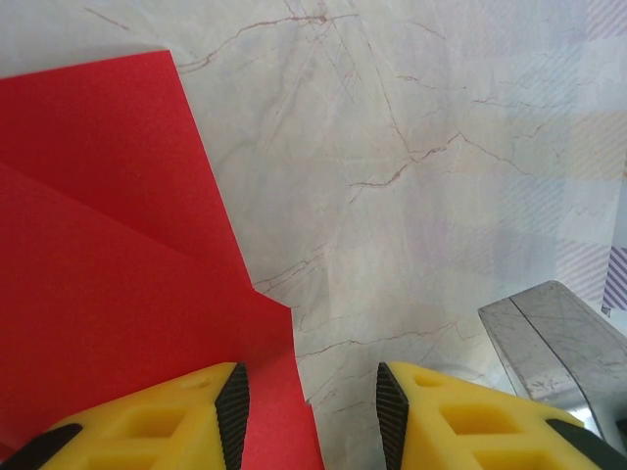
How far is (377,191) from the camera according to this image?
12.3 cm

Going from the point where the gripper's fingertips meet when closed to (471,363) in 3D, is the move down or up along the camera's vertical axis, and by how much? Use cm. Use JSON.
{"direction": "down", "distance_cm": 3.3}

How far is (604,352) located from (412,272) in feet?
0.239

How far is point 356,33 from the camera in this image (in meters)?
0.105

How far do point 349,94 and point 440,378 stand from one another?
0.250 ft

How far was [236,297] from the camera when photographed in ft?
0.296

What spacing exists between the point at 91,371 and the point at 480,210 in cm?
16.8

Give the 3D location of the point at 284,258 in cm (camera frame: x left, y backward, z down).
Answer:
(0.6, -10.0, 0.6)

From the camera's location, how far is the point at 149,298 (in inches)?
3.00

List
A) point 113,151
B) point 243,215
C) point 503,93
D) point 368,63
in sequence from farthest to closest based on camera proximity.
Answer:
point 503,93 > point 368,63 > point 243,215 > point 113,151

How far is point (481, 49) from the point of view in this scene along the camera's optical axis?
157mm

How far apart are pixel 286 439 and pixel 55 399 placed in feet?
0.211

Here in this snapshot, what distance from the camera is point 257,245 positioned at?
9.4 centimetres

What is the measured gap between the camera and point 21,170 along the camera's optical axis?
59 millimetres

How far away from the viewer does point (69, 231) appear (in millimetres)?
65

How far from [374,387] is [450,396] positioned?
7.5 cm

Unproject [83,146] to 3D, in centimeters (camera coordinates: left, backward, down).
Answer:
(3.7, -6.4, -1.5)

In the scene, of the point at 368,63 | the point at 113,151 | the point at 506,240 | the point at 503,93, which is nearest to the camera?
the point at 113,151

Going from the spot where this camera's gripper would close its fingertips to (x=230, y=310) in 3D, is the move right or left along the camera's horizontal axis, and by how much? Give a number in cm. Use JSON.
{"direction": "left", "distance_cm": 1.9}

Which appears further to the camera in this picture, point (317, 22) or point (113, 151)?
point (317, 22)

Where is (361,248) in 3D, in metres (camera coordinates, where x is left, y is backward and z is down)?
(-0.017, -0.122, 0.004)

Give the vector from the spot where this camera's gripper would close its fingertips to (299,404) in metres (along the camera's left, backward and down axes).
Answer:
(0.003, -0.019, 0.014)

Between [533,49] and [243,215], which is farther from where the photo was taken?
[533,49]

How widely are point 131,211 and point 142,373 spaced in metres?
0.033

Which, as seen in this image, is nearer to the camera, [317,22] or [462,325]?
[317,22]

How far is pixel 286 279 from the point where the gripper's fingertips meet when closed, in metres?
0.026

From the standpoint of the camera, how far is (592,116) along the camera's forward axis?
0.297m
